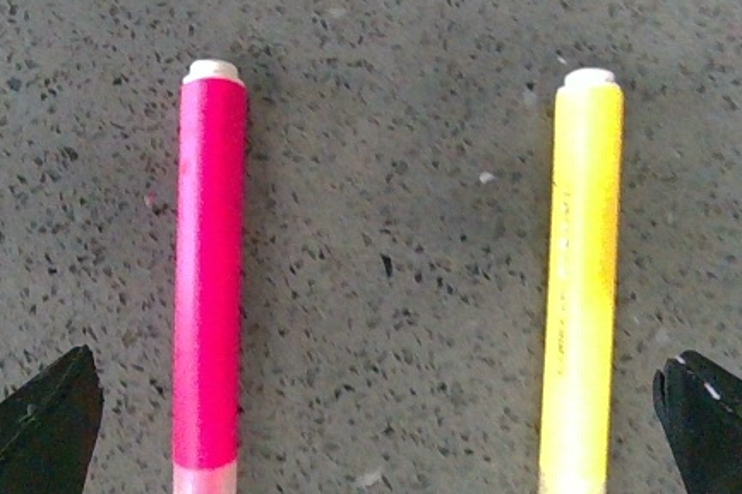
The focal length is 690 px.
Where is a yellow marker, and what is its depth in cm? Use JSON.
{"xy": [590, 98], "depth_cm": 15.8}
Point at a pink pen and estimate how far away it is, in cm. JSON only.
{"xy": [213, 93], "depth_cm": 16.0}
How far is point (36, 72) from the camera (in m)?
0.175
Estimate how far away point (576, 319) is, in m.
0.156
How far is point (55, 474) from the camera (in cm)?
8.6
